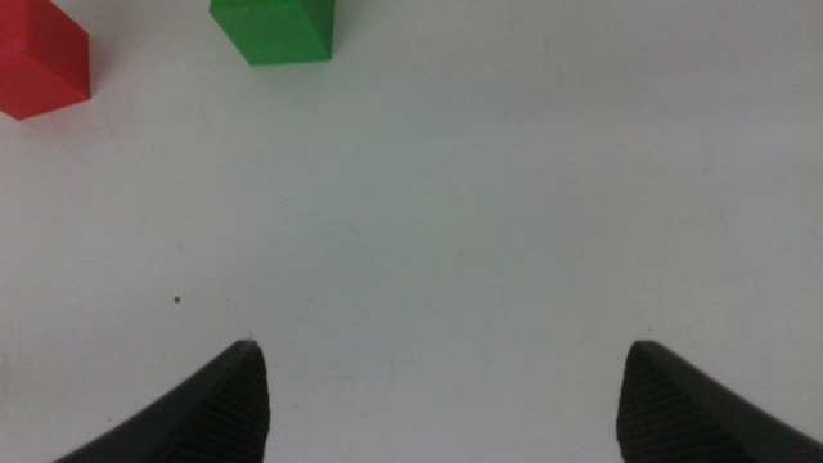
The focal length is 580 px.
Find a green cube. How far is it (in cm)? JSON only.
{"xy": [273, 30], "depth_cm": 32.1}
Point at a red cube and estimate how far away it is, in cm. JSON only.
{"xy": [41, 58], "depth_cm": 33.1}
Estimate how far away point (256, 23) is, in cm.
31.6
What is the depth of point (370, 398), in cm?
28.4
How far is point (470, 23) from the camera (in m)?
0.338
